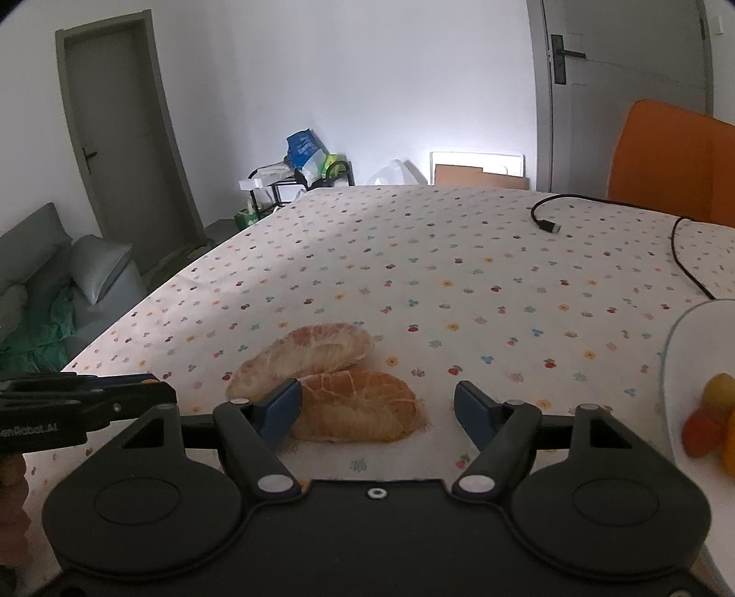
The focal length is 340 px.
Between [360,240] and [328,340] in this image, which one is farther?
[360,240]

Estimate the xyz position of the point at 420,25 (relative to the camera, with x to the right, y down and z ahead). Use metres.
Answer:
(0.200, -1.302, 1.206)

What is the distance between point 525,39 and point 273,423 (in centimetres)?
165.3

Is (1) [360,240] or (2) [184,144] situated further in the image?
(2) [184,144]

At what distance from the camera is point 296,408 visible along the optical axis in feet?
0.41

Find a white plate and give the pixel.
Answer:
[680,349]

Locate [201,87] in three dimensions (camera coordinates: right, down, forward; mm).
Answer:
(-1266, -1550, 1872)

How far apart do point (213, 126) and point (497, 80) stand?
1929 millimetres

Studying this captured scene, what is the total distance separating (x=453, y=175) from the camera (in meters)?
1.54

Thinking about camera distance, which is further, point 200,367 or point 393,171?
point 393,171

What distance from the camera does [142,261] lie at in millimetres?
2100

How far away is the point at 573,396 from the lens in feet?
0.51

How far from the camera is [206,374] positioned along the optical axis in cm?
21.0

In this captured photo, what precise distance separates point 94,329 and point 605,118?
7.781 feet

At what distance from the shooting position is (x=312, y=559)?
39mm

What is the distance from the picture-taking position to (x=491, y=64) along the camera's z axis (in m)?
1.19

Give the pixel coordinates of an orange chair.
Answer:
(666,160)

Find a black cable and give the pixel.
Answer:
(546, 225)

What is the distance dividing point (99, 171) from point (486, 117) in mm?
2409

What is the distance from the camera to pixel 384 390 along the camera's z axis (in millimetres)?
163
